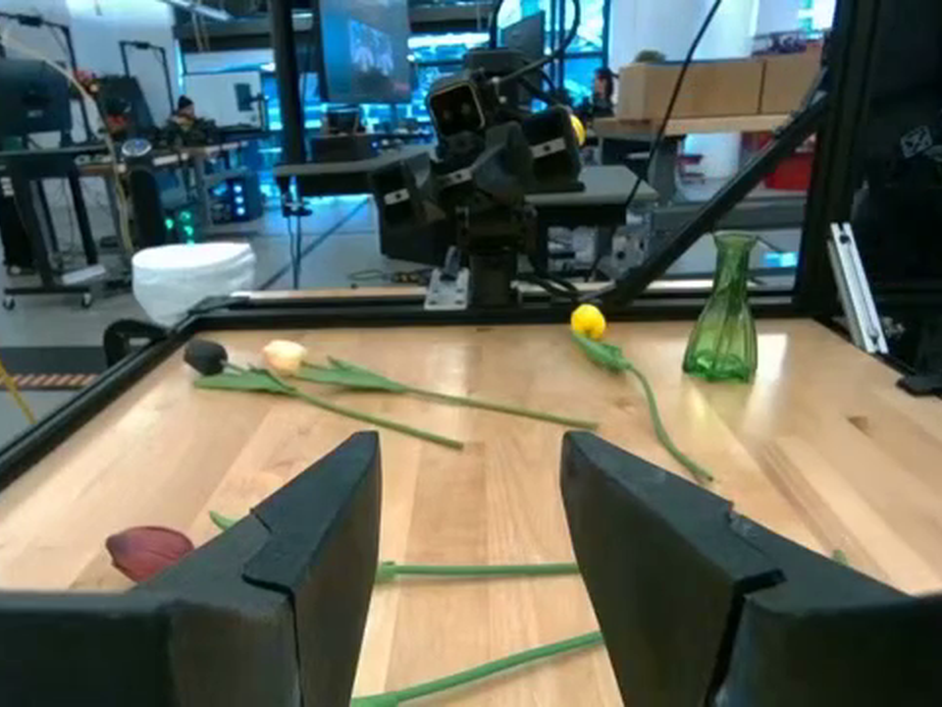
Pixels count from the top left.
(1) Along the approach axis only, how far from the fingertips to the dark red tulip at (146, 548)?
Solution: 192 mm
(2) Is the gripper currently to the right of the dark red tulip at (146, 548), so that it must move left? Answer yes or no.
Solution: yes
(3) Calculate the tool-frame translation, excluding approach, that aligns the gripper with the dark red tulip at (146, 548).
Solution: 160 mm to the left, 158 mm down
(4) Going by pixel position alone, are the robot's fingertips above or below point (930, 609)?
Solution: above
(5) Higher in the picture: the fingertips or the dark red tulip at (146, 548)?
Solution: the fingertips
